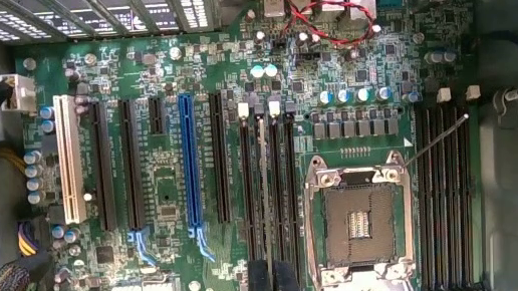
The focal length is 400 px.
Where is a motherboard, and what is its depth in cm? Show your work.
Position in the image: (190, 158)
Edge pixels: (27, 175), (477, 160)
Apparent size = √((477 - 27)² + (175 - 160)²) = 450 px
Actual size ≈ 31.9 cm
Distance = focal length · actual size / apparent size = 400 · 31.9 / 450 = 28.4 cm
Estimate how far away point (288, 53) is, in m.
0.28
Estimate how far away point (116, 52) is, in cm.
27.4
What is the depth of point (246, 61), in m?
0.28
